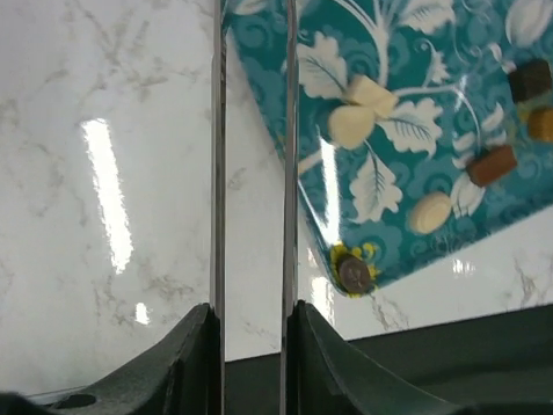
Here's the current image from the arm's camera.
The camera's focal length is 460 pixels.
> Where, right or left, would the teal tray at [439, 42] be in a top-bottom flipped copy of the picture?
Right
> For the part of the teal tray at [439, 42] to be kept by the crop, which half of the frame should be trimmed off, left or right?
Left
